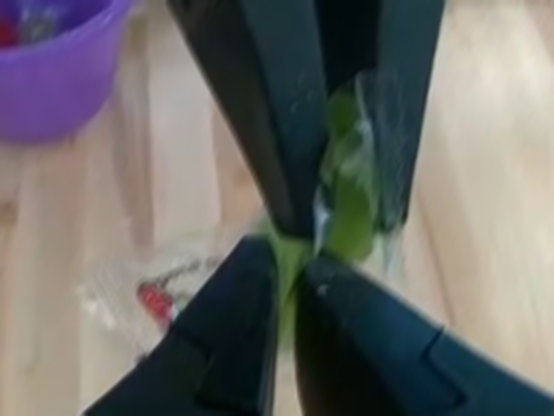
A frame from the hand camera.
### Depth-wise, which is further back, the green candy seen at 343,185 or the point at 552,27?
the point at 552,27

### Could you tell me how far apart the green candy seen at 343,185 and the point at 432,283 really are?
approx. 392 millimetres

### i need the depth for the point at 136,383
approx. 65 millimetres

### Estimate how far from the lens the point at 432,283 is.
approx. 477 millimetres

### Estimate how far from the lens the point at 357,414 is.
approx. 77 millimetres

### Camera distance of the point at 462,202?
approx. 510 millimetres

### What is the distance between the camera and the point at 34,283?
approx. 440 millimetres

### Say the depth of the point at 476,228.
approx. 502 millimetres

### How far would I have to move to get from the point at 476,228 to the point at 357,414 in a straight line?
approx. 444 millimetres

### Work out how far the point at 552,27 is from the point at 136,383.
approx. 617 millimetres

